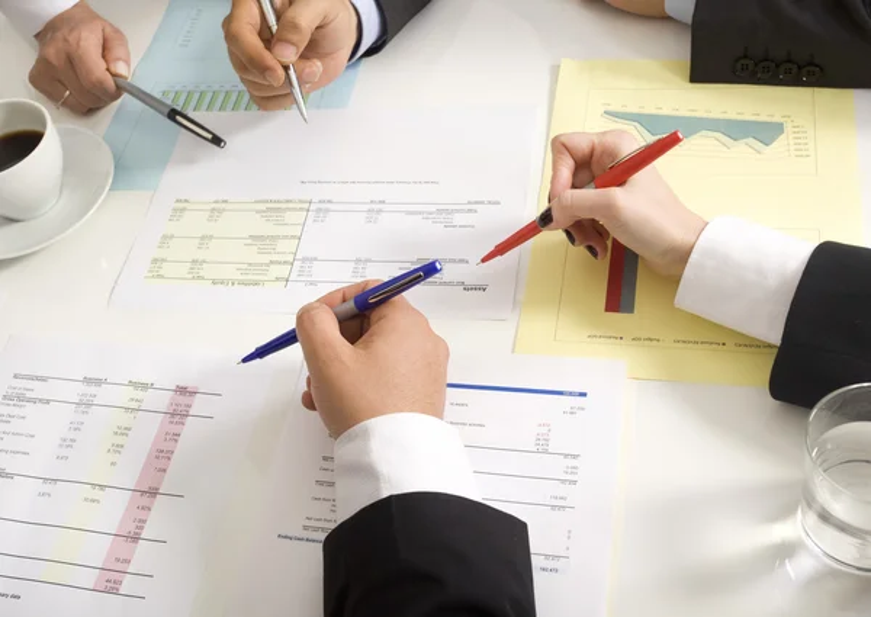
The distance between the lens and the blue pen cap near (x=397, y=286) is 32 inches.
The vector from the spreadsheet printout near (x=336, y=212) to the blue pen cap near (x=397, y=286) has a length of 6 inches.
The distance between the camera and the surface at (x=318, y=437) comes out to 33 inches.
Of the spreadsheet printout near (x=336, y=212) and the white shirt cuff near (x=399, y=462), the one sitting further away is the spreadsheet printout.
The segment joining the white shirt cuff near (x=399, y=462) and the blue ballpoint pen near (x=354, y=307) has a length of 4 inches.
